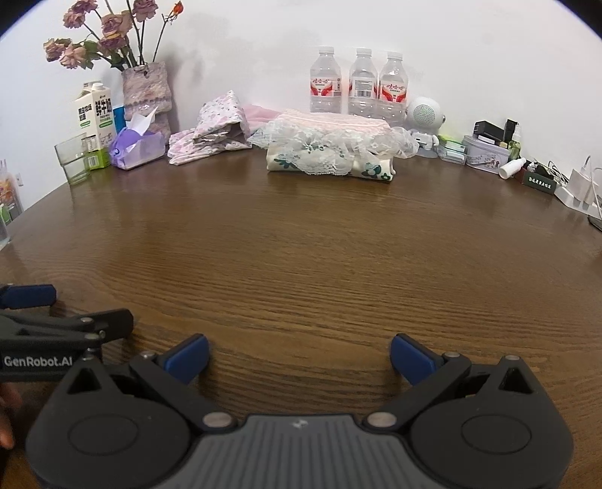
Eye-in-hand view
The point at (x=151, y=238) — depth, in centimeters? Its depth is about 26.0cm.
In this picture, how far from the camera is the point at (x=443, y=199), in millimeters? Maybe 342mm.
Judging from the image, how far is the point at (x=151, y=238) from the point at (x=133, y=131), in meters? Approximately 0.413m.
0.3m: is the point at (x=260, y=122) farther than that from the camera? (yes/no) Yes.
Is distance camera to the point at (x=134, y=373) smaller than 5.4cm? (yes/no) No.
